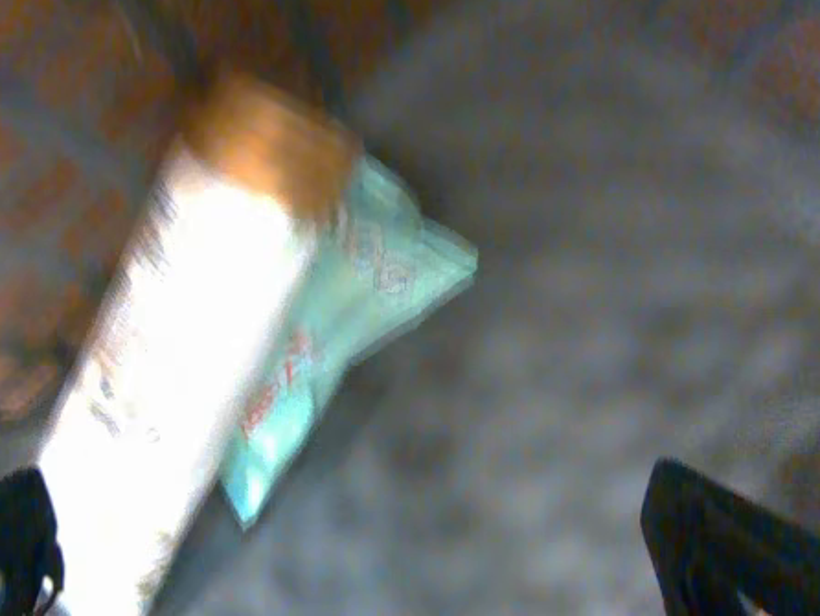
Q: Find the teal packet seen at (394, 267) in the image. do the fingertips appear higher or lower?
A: lower
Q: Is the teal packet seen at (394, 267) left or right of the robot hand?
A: right
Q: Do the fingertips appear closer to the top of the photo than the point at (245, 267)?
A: no
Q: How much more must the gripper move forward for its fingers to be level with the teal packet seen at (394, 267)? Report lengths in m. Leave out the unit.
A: 0.15
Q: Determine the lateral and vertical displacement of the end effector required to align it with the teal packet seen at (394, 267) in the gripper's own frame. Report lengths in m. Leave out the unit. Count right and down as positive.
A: [0.02, 0.03]
